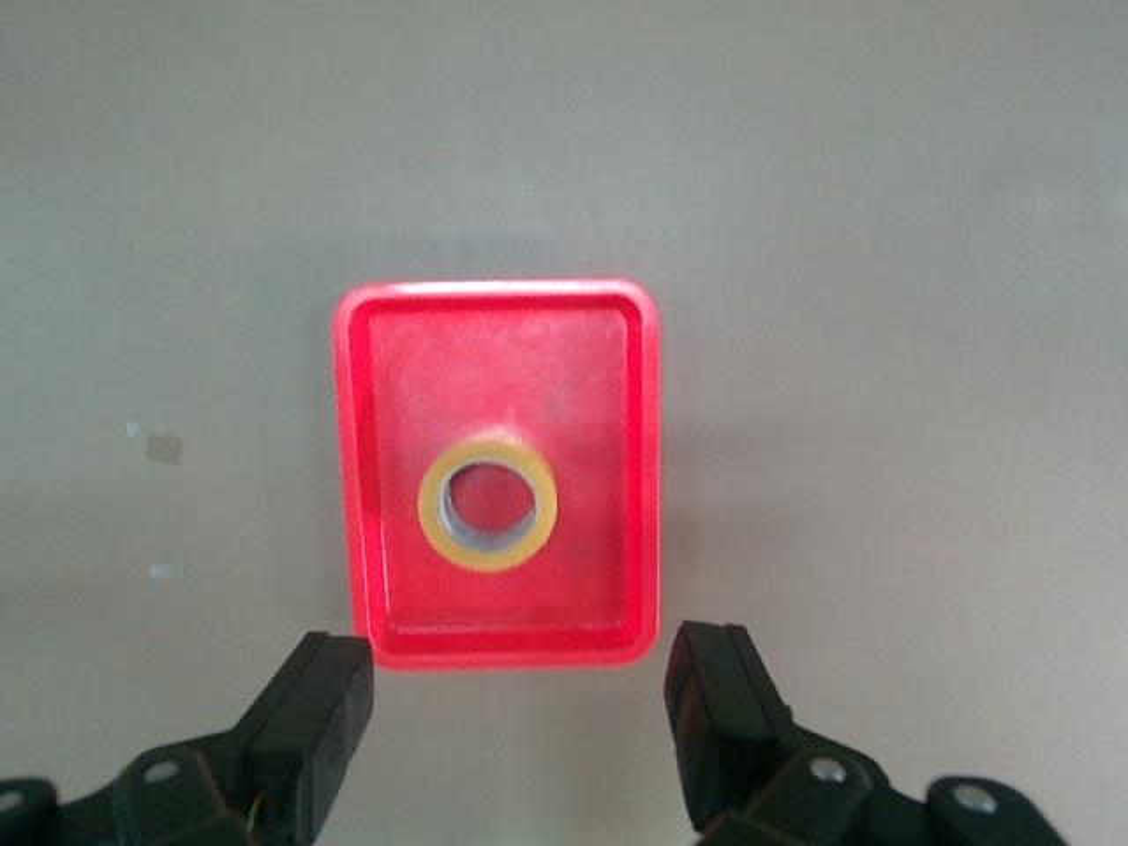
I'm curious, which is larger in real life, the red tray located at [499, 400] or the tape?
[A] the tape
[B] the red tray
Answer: [B] the red tray
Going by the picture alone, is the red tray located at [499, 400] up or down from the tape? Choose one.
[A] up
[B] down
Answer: [A] up
